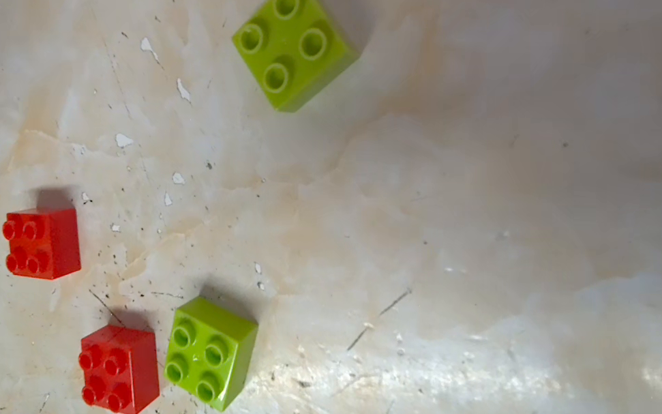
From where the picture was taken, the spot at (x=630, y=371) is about 16.4 centimeters away.
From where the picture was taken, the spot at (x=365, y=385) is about 18.8 centimeters away.
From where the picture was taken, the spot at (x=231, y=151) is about 19.2 centimeters away.
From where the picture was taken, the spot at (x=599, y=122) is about 15.8 centimeters away.
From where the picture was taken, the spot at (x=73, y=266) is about 21.9 centimeters away.
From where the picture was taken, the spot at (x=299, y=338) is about 19.4 centimeters away.
